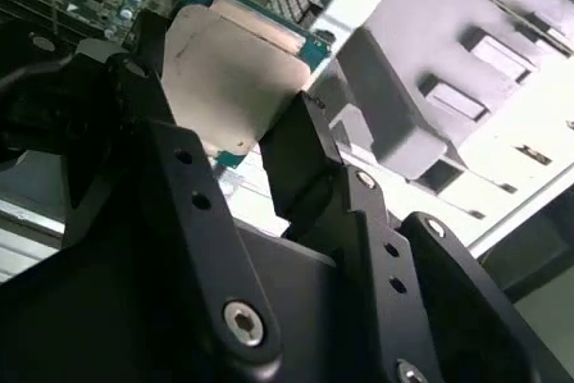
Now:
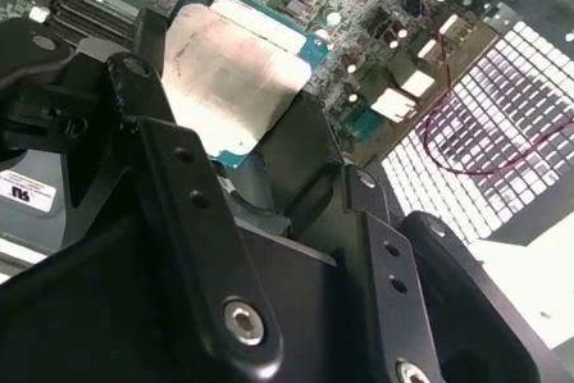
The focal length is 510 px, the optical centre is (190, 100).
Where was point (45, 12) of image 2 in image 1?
out of view
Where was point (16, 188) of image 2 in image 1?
out of view
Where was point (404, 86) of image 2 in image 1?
hidden
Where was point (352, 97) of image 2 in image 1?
hidden
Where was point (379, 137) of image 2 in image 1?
hidden
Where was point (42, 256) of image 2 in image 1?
out of view
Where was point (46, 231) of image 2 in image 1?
out of view
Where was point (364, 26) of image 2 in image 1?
out of view
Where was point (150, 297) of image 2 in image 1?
on the gripper
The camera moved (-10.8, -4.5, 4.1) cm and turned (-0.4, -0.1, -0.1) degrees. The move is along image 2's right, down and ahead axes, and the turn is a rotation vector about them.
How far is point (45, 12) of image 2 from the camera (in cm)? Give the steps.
In image 1: out of view, so can't triangulate
Estimated depth ≈ 28.9 cm
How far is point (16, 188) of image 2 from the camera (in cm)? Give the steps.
In image 1: out of view, so can't triangulate
Estimated depth ≈ 23.4 cm
